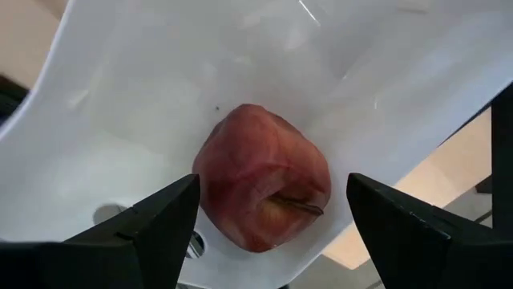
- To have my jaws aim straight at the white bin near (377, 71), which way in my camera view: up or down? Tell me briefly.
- Should be up.
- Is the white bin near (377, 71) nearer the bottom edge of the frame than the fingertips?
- No.
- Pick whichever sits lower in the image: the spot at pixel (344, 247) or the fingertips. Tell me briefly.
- The spot at pixel (344, 247) is lower in the image.
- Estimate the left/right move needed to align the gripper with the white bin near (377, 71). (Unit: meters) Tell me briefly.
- Just about 0.06 metres right.
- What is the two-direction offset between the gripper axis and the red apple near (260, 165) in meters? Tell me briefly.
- About 0.01 metres left and 0.01 metres up.
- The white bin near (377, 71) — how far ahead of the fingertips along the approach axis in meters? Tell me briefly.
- About 0.07 metres, forward only.
